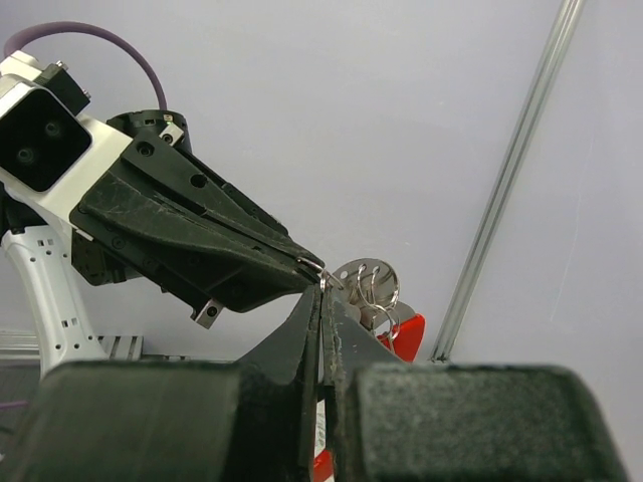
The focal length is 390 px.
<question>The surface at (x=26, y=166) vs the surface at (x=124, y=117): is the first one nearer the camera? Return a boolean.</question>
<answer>true</answer>
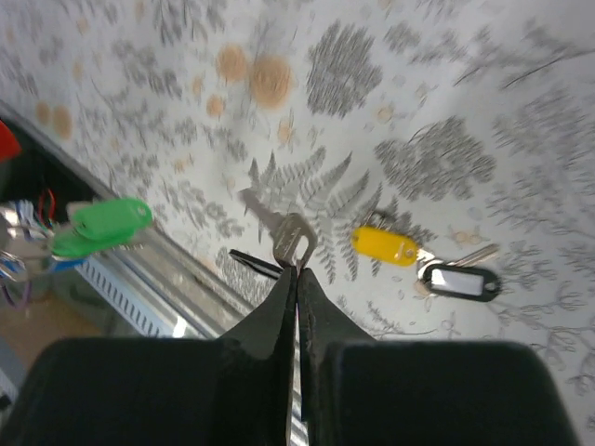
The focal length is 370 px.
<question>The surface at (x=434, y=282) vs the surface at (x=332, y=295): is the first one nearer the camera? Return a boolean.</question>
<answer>true</answer>
